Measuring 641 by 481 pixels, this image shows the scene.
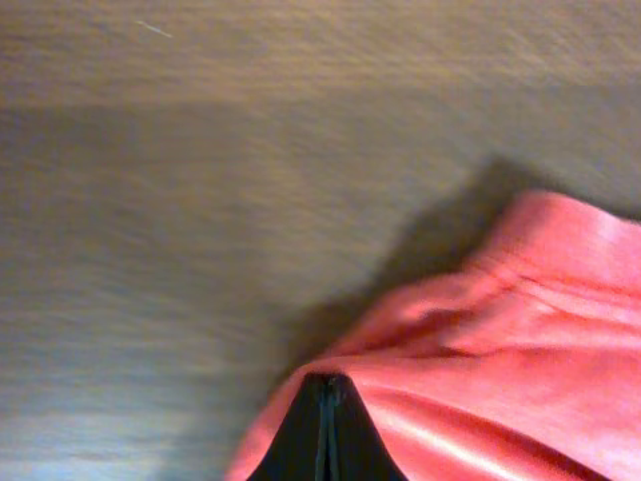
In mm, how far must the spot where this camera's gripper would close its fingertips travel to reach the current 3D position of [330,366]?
7

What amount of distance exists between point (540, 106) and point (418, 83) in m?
0.029

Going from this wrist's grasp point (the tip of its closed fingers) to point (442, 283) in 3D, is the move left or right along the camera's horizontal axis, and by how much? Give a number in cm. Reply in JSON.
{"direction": "right", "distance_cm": 2.7}

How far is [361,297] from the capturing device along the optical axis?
0.103 meters

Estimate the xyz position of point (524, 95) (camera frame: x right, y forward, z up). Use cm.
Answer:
(4.7, 9.9, 3.4)

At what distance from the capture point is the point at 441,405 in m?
0.102

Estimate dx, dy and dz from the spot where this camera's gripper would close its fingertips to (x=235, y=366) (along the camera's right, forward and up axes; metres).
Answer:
(-0.022, 0.008, 0.004)

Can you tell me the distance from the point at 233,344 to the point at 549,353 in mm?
75

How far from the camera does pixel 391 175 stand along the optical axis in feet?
0.329

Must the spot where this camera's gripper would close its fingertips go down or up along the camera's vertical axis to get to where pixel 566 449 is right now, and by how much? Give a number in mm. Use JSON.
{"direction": "down", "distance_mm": 18}

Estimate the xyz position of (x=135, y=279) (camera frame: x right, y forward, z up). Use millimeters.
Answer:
(-43, 101, -9)

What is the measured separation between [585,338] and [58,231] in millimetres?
125

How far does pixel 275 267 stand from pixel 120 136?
0.045 m

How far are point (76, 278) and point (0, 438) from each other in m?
0.043

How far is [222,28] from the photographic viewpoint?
0.316 feet

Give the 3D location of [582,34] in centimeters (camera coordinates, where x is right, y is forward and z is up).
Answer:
(6.1, 9.8, 4.8)

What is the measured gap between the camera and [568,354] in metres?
0.101

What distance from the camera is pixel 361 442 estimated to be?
6.3 cm

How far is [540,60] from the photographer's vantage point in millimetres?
99

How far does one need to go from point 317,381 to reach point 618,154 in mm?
88

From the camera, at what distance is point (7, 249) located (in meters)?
0.099

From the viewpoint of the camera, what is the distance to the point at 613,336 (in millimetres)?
100
